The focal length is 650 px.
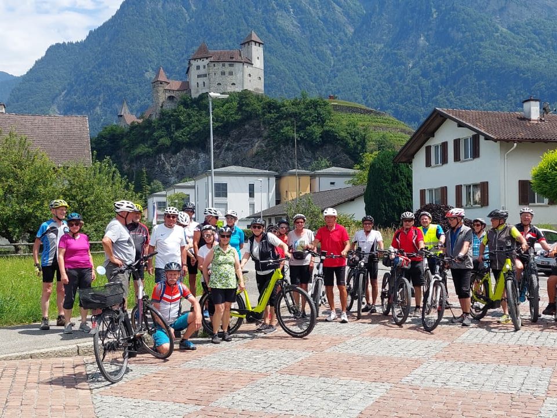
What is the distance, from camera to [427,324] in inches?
389

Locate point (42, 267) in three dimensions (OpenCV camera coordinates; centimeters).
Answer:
(-359, 89, 991)

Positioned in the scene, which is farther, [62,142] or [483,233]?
[62,142]

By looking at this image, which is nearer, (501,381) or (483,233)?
(501,381)

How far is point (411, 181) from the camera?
174 ft

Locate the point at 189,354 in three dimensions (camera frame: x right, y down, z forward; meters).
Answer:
(-1.18, 1.93, 8.63)

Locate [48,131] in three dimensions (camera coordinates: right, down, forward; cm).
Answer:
(-1345, -455, 3819)

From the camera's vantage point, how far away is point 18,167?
1048 inches

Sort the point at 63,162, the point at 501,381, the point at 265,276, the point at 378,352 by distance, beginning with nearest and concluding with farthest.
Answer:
the point at 501,381
the point at 378,352
the point at 265,276
the point at 63,162

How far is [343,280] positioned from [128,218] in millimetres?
3692

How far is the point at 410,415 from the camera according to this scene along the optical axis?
559 cm

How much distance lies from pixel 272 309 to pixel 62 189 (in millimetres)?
19825

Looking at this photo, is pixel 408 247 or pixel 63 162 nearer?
pixel 408 247

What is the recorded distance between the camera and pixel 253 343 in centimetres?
934

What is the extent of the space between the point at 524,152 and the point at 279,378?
3196cm

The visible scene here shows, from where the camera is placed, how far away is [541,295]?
48.8 feet

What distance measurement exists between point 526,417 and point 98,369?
15.1 ft

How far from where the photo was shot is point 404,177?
173 ft

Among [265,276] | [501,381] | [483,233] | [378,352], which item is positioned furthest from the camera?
[483,233]

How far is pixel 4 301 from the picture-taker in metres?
11.2

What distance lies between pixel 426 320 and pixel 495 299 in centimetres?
137

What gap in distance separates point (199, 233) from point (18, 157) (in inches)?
730

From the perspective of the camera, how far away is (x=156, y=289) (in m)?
8.54
